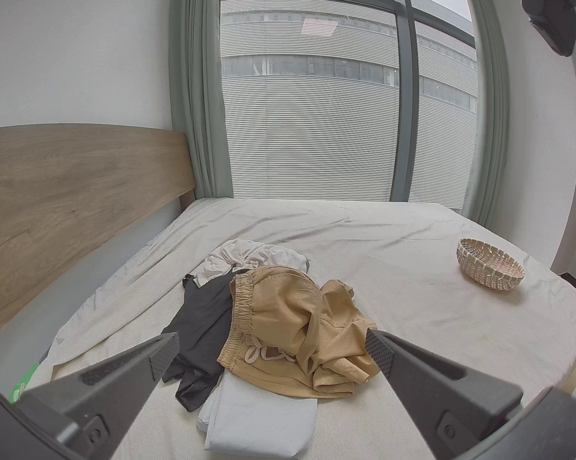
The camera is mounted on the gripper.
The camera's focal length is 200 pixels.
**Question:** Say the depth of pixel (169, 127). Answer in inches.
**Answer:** 42.5 in

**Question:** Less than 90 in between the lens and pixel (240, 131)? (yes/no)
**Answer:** yes

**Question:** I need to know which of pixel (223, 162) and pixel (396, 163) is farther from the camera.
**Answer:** pixel (396, 163)

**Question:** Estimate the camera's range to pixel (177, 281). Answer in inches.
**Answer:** 20.4 in

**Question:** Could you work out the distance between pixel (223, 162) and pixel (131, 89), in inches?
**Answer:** 28.6 in

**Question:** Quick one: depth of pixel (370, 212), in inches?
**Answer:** 47.0 in

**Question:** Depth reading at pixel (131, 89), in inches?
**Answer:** 25.8 in

